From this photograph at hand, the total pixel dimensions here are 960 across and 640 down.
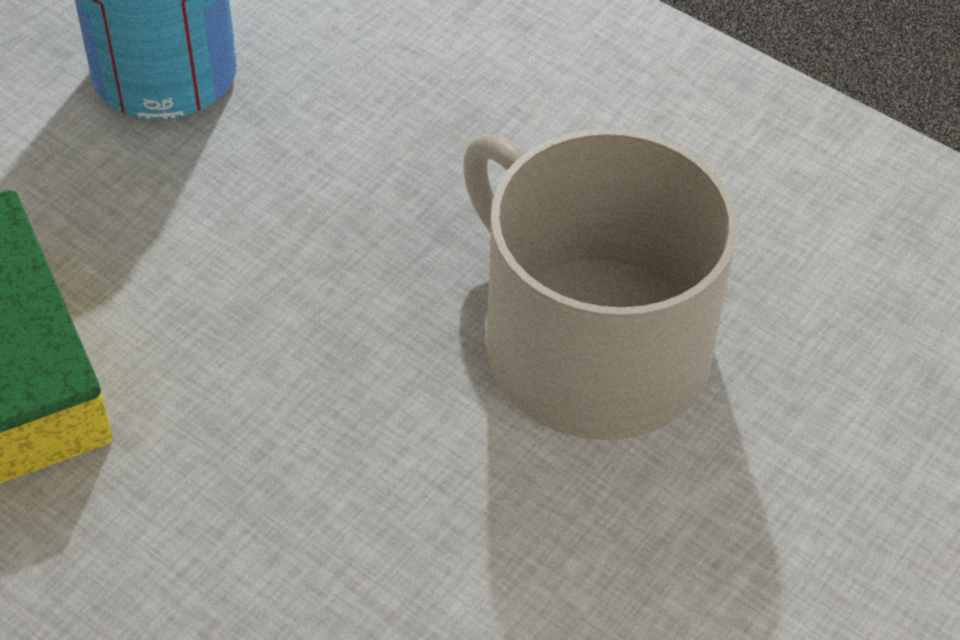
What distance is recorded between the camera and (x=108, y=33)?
0.752 meters

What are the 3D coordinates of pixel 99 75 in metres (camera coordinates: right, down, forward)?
(-0.166, -0.107, 0.780)

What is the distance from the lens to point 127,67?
2.507 ft

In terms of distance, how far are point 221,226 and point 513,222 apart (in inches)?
5.41

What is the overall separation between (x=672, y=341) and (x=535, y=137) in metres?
0.172

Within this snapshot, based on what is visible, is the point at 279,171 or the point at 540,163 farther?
the point at 279,171

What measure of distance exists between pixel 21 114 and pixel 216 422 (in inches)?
7.65

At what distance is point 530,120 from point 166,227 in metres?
0.169

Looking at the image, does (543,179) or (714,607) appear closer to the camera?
(714,607)

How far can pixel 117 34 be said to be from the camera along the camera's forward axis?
0.750 metres

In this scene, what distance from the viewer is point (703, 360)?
685 millimetres

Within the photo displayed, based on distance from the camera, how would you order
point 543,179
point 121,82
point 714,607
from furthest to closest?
point 121,82 > point 543,179 > point 714,607

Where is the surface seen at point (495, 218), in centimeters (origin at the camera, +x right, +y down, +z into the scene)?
(0.6, -3.7, 65.8)

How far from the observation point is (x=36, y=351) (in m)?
0.669

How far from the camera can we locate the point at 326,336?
722 millimetres

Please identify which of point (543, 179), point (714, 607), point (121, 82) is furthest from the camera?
point (121, 82)

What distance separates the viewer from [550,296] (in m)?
0.635

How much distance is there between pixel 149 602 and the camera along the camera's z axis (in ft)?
2.119

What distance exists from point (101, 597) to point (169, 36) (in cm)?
24.3

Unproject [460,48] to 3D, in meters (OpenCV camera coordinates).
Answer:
(-0.009, -0.126, 0.827)

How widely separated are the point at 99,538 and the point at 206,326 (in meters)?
0.104

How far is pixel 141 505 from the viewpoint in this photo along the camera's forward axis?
0.671 metres
